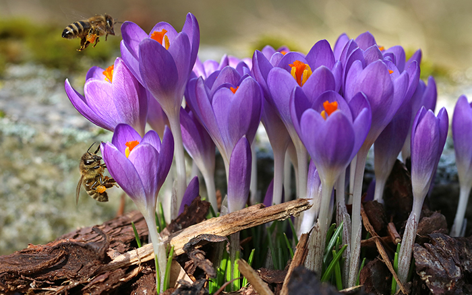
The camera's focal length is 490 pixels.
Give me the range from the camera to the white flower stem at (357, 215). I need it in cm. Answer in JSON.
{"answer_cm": 16.6}
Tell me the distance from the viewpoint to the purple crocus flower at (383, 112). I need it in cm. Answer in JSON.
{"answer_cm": 15.3}
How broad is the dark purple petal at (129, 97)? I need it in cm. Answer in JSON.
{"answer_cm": 1.2}
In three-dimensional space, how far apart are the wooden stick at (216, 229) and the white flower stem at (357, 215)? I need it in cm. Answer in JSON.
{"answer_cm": 4.9}
